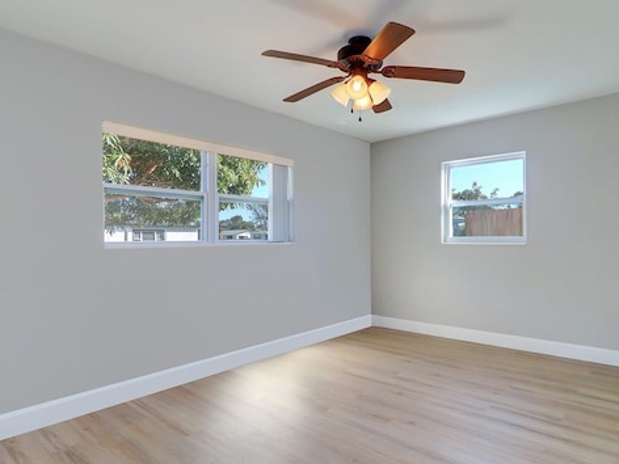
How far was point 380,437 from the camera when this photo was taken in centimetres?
230

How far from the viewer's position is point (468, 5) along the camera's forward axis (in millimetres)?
2154

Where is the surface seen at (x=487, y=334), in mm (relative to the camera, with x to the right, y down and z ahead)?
(2009, 1161, 4200)

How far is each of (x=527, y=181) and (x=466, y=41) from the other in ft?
6.61

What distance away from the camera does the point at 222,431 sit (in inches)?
96.5

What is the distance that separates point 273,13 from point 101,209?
184 cm

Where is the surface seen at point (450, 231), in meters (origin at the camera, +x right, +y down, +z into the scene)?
(1.73, 0.00, 4.60)

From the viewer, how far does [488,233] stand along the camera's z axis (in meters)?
4.30

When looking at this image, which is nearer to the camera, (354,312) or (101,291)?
(101,291)

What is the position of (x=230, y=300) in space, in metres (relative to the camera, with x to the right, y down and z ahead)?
(-0.74, 0.66, 3.71)

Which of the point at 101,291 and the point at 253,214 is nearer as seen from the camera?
the point at 101,291

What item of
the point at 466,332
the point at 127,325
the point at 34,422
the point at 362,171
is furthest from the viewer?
the point at 362,171

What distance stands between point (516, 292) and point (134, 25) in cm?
411

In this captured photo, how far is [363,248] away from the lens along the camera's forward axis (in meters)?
5.22

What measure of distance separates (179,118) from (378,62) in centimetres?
184

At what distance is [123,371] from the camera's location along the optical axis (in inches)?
119

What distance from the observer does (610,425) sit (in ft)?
7.59

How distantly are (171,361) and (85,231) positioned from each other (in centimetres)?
124

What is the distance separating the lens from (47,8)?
2.34 m

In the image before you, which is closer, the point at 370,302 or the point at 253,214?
the point at 253,214

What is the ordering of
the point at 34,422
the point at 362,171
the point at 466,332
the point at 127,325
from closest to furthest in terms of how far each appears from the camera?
the point at 34,422
the point at 127,325
the point at 466,332
the point at 362,171

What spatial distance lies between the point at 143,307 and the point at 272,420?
1.37 metres

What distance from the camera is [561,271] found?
3.71 metres
